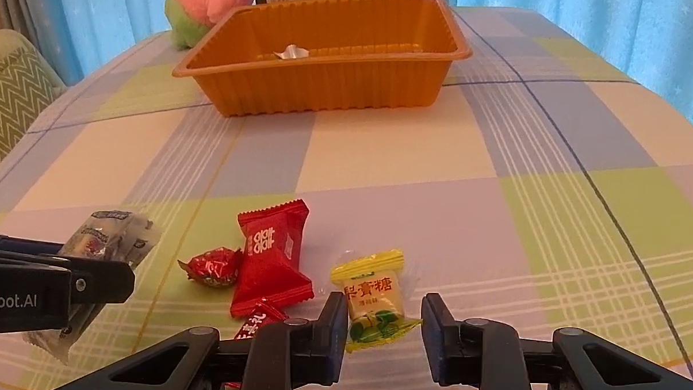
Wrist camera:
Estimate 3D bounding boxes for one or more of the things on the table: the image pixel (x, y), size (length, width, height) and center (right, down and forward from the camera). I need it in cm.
- red candy packet: [270, 274]; [5.9, 4.6, 3.1]; [-4.1, 3.5, 23.6] cm
- red candy packet: [218, 267]; [3.6, 1.5, 2.0]; [-7.6, 4.5, 23.6] cm

